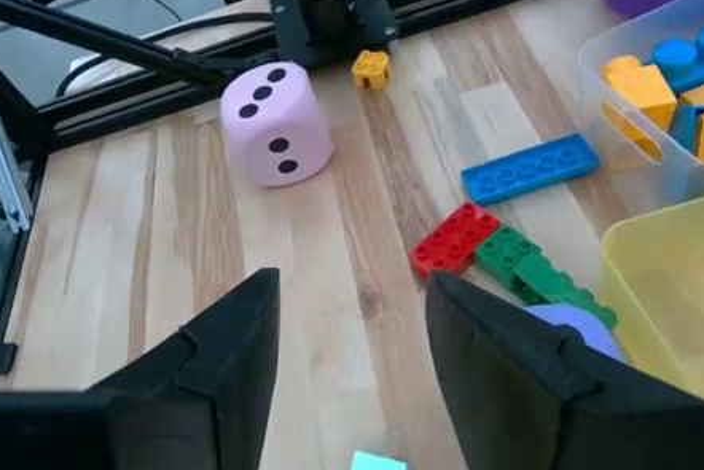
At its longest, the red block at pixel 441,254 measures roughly 67 mm.
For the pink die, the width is 80 mm.
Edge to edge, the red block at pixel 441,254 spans 34 mm.
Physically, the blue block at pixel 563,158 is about 98 mm in length.
